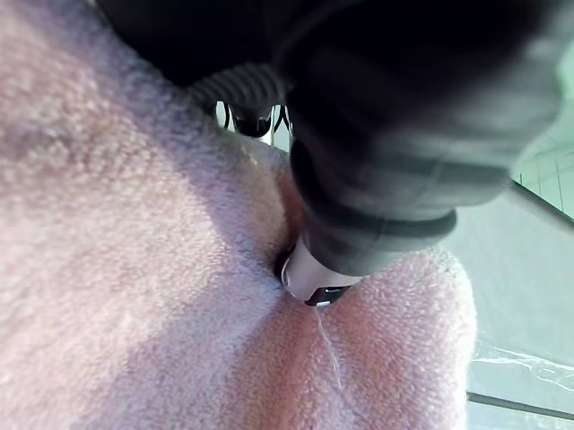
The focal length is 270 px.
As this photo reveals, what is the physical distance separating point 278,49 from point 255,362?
4.22 inches

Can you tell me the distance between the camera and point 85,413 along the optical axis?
90 mm

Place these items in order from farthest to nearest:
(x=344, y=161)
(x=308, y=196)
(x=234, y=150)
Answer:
(x=234, y=150), (x=308, y=196), (x=344, y=161)

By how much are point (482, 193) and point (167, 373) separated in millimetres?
121

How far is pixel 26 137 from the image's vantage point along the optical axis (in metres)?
0.08

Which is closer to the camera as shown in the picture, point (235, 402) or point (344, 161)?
point (344, 161)

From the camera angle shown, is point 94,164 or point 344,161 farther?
point 94,164

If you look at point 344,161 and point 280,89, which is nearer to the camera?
point 344,161

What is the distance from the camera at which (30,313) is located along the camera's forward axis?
0.08m

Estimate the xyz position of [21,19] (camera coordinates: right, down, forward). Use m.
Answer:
(-0.074, -0.056, 0.071)

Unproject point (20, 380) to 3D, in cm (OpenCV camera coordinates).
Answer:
(-8.4, 4.8, 8.1)

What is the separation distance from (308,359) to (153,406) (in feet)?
0.20

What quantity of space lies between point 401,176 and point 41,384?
4.90 inches

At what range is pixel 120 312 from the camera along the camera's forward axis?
97mm

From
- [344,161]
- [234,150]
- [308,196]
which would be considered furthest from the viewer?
[234,150]

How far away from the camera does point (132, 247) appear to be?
0.321 ft

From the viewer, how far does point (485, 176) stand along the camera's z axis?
6.5 cm

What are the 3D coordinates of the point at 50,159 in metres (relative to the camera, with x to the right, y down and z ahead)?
(-0.075, -0.020, 0.084)

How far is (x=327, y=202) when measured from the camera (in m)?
0.08

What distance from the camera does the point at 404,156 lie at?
0.199 feet

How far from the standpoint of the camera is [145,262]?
0.327ft

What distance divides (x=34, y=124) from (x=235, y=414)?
118mm

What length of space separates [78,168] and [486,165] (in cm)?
11.6
